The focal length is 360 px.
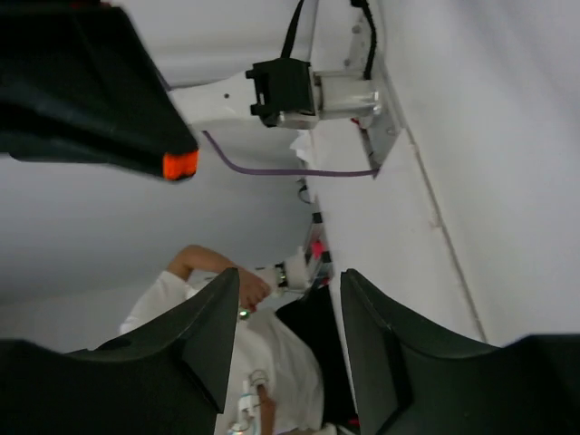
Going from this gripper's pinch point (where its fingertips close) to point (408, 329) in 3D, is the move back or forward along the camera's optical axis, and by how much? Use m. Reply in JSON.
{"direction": "back", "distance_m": 0.068}

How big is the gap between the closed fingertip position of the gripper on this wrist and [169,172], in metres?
0.074

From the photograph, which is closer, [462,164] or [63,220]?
[462,164]

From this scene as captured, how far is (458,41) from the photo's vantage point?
31.1cm

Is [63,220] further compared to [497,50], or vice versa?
[63,220]

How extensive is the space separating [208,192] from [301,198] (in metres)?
0.389

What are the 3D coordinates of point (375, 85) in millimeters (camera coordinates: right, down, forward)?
(104, -180, 469)

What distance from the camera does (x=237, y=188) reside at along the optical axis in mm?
1412

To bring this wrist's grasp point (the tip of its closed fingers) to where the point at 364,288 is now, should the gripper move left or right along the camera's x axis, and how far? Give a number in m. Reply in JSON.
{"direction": "right", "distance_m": 0.024}

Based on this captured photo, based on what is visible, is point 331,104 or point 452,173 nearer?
point 452,173

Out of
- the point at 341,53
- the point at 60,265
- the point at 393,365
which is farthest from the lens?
the point at 60,265

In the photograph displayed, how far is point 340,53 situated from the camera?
605 millimetres

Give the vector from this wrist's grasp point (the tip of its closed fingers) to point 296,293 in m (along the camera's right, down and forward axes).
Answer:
(0.003, 0.212, 1.026)

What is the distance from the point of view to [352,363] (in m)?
0.119

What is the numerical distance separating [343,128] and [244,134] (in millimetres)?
564

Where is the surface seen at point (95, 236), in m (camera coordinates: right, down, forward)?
(-0.876, 0.065, 1.542)

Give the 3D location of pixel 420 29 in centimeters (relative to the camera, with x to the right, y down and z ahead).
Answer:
(12.9, -20.1, 36.8)

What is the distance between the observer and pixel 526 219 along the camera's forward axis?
0.260m

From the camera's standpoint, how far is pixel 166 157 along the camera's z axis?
0.541 feet

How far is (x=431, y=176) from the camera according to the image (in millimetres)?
386

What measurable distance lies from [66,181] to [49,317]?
1.352m

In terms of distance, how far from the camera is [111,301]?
6.977ft

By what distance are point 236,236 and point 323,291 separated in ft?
2.704

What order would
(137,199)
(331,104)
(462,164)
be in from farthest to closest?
(137,199) → (331,104) → (462,164)

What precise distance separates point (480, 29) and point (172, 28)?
0.675 metres

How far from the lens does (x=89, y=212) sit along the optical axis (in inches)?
53.71

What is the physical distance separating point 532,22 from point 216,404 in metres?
0.290
